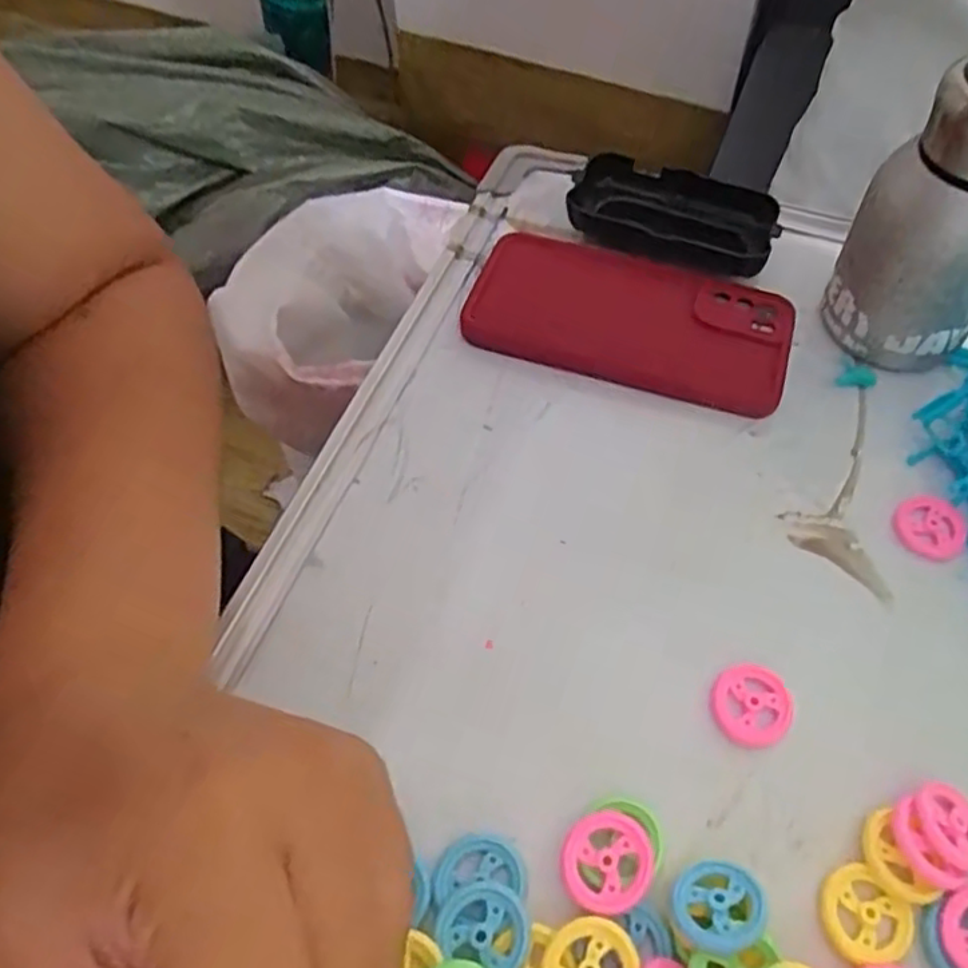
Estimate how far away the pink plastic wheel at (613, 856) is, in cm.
24.7
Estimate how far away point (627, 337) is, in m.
0.381
